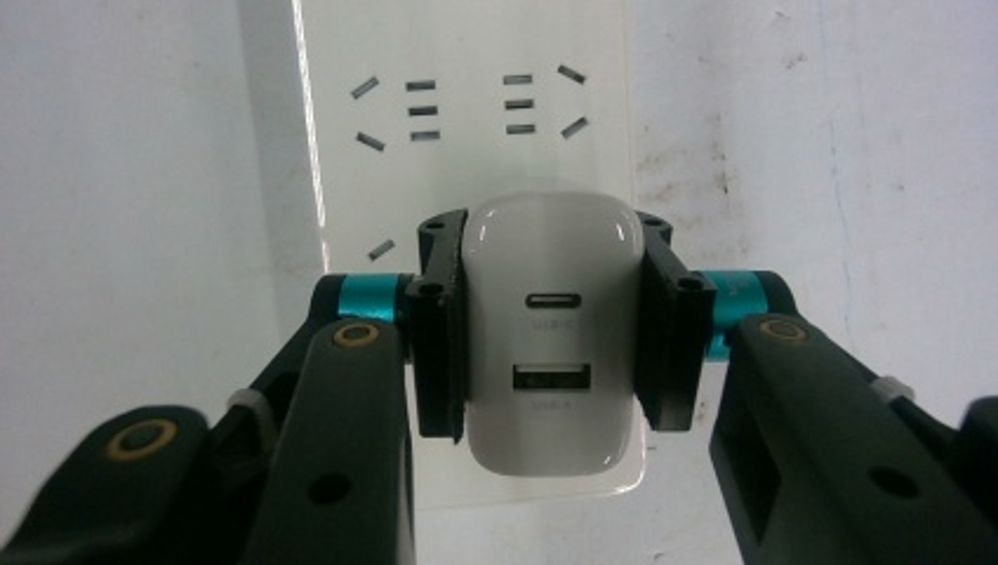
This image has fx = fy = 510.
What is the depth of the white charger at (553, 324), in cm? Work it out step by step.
Real size ≈ 5.6 cm
Edges: (553, 191), (553, 474)
Size in the image = 474 - 191 = 283 px
Distance from the camera = focal length * real size / size in the image = 510 * 5.6 / 283 = 10.1 cm
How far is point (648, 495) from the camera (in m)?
0.183
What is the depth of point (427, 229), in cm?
10.7
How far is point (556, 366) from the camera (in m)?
0.098
